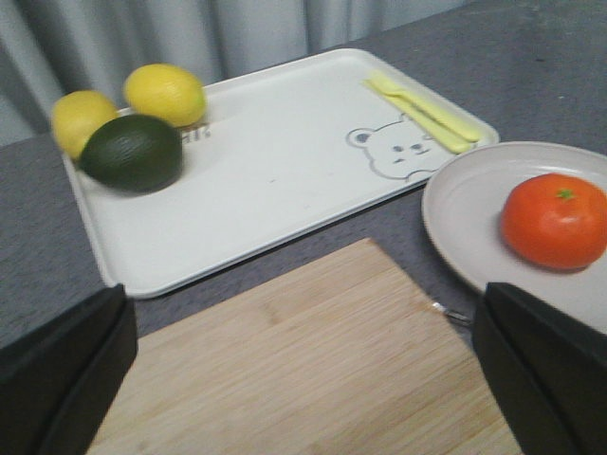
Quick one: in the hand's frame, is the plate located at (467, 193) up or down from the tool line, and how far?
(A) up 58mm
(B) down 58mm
(B) down 58mm
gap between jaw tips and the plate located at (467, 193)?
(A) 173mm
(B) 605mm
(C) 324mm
(C) 324mm
